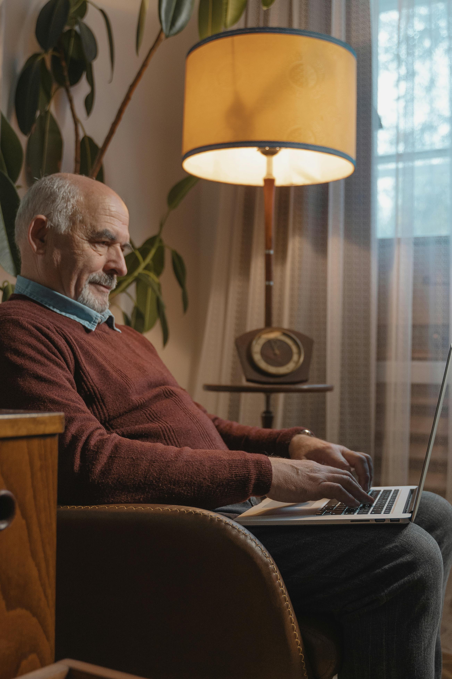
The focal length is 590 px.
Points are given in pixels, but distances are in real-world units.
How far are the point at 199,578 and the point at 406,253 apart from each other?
1.51 m

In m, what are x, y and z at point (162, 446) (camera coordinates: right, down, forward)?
(-0.10, 0.17, 0.95)

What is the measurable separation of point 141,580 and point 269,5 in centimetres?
172

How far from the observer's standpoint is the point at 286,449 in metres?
1.34

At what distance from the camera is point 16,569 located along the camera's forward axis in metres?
0.56

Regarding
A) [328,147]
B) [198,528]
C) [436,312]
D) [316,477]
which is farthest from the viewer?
[436,312]

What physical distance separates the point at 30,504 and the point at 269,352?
4.09 feet

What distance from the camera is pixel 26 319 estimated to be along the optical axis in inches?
40.3

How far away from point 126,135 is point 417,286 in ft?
3.97

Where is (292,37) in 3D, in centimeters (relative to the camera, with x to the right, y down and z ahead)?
(18, -81, 159)

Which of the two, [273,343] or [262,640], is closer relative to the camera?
[262,640]

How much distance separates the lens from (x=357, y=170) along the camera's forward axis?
6.93 ft

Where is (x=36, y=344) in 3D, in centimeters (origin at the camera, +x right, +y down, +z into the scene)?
(-32, 1, 98)

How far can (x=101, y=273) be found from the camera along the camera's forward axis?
1.26m

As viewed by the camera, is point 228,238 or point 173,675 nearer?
point 173,675

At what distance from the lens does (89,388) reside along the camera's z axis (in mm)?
1059

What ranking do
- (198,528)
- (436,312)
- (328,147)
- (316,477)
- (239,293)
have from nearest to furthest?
(198,528) < (316,477) < (328,147) < (436,312) < (239,293)

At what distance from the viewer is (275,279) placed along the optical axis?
2.27m

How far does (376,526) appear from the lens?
3.04ft

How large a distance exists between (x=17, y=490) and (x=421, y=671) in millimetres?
651

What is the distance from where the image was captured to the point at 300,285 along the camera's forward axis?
2199 mm

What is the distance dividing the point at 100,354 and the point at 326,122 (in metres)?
0.94

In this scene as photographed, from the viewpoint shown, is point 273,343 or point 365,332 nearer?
point 273,343
